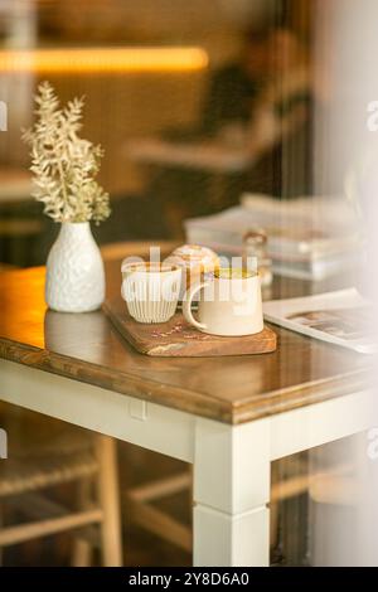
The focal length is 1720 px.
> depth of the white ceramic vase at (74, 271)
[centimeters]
266.6 centimeters
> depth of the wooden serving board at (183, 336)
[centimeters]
245.4 centimeters
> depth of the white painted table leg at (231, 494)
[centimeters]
222.7 centimeters
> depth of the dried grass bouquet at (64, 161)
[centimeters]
270.1 centimeters
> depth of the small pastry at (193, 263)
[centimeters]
264.7 centimeters
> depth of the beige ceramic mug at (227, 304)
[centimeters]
243.1 centimeters
